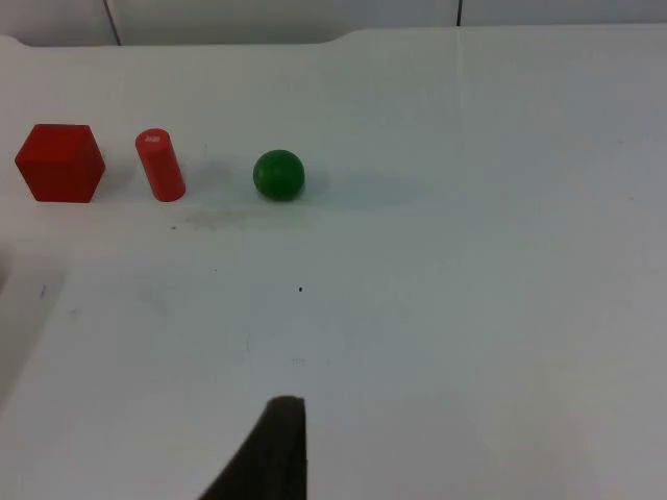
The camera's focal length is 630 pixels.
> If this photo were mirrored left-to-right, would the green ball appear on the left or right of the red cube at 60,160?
Left.
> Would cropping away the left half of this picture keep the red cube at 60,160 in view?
No.
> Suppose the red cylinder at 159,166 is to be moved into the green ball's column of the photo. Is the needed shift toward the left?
No.
